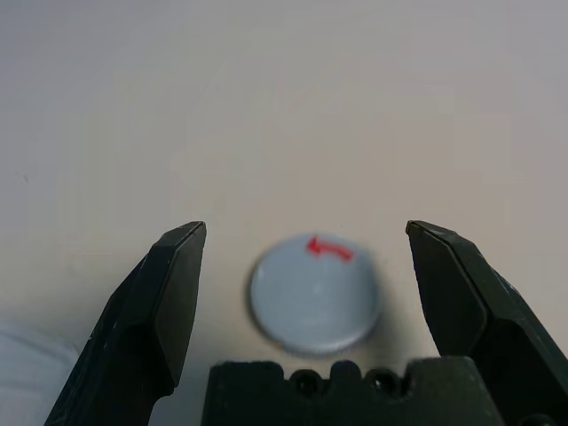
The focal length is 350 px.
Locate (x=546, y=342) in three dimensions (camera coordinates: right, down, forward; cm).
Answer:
(5.1, 2.5, 6.7)

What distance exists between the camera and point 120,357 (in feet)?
0.23

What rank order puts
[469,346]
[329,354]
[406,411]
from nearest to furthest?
[406,411], [469,346], [329,354]

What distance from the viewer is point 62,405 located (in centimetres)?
6.0

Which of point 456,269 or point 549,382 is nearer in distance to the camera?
point 549,382

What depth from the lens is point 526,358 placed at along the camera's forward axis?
0.219 feet

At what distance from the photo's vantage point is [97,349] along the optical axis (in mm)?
68

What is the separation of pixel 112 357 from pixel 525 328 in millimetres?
81

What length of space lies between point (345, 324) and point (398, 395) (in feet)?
0.18

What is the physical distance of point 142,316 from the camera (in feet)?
0.24

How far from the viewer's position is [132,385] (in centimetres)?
7.4

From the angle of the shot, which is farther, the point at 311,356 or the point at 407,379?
the point at 311,356

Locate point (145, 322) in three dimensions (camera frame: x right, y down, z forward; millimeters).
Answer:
(-28, 23, 72)

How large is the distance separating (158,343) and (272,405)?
32 mm

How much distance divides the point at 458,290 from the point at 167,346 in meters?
0.07

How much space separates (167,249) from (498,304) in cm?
8.0

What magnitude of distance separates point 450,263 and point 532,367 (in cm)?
2.9

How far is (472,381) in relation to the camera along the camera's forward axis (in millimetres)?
57

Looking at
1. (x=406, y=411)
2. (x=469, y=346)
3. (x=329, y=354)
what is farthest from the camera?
(x=329, y=354)

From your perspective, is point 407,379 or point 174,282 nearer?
point 407,379

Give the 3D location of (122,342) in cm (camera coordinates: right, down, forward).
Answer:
(-3.1, 2.6, 7.0)

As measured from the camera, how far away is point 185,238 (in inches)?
4.13

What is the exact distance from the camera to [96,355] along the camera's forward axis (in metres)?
0.07
